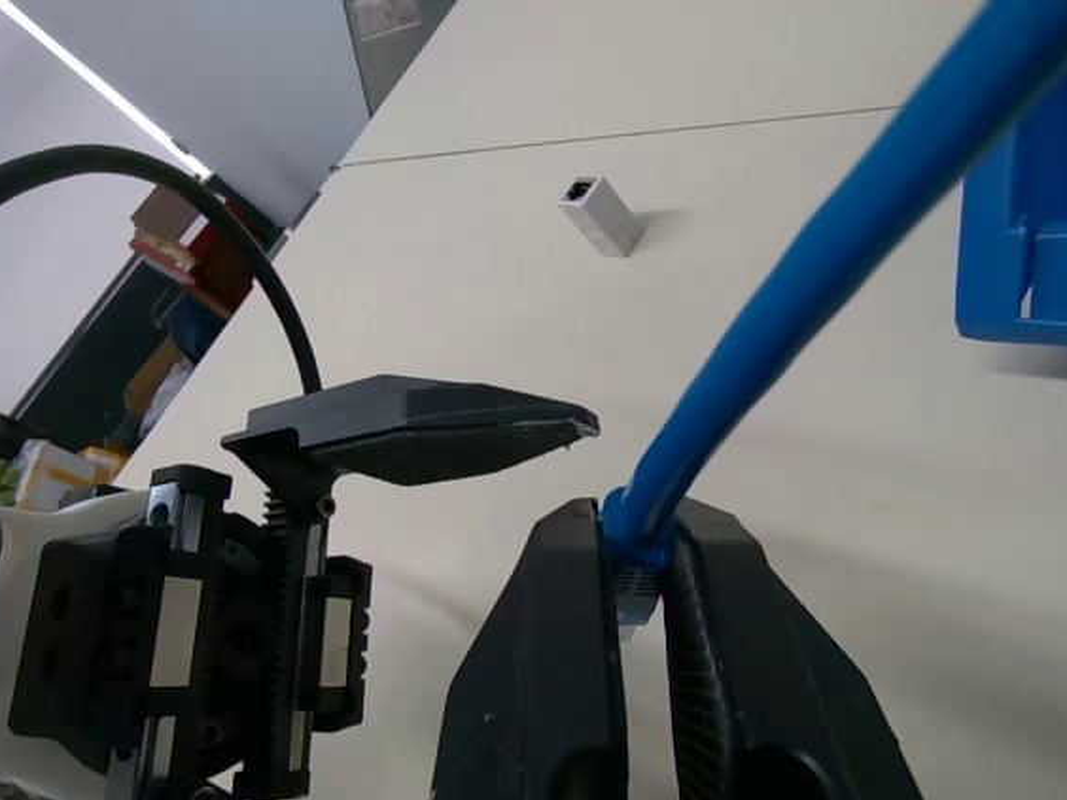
To grasp the white coupler, the gripper must open about 22mm.
